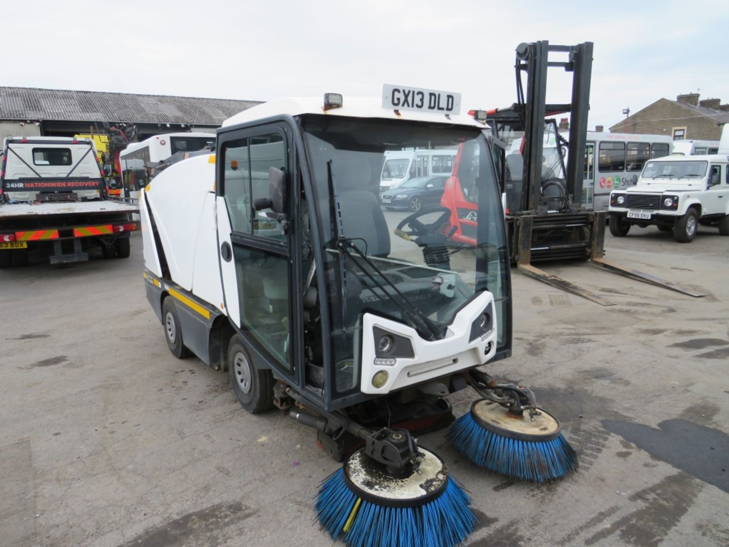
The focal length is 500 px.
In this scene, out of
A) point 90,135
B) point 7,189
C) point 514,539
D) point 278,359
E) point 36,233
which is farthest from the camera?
point 90,135

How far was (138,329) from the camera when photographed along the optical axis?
6160mm

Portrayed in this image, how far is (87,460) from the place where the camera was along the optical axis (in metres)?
3.34

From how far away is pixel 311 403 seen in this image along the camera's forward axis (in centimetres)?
287

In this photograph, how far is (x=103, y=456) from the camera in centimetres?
340

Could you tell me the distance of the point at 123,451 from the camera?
11.3 feet

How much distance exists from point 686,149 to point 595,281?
16019 mm

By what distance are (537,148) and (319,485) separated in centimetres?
740

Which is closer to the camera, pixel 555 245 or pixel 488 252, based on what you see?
pixel 488 252

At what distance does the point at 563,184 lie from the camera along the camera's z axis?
953 cm

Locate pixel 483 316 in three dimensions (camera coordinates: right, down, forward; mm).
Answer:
(734, 268, 3068)

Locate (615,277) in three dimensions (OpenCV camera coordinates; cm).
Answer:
(417, 7, 827)

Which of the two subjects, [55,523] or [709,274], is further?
[709,274]

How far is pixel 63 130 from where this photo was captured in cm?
2555

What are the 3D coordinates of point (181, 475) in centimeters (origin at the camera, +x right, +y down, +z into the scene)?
(-116, 127, 315)

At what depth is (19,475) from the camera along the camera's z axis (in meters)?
3.18

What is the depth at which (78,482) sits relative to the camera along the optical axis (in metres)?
3.10

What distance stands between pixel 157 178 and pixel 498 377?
12.6 ft

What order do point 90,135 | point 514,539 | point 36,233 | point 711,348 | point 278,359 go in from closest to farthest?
point 514,539, point 278,359, point 711,348, point 36,233, point 90,135

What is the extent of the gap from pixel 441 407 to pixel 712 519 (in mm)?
1617

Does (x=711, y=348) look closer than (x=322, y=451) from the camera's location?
No

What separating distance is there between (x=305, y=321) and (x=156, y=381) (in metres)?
2.56

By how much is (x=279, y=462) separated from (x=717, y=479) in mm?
2691
